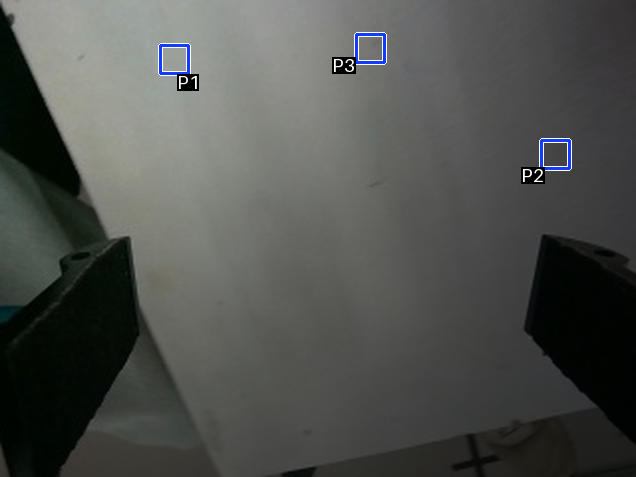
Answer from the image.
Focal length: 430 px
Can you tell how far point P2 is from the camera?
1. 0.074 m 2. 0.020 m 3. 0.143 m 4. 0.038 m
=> 3
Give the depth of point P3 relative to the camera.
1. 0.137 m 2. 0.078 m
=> 1
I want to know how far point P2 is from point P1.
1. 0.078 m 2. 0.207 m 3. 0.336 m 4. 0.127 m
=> 4
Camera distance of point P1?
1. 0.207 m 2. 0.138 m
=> 2
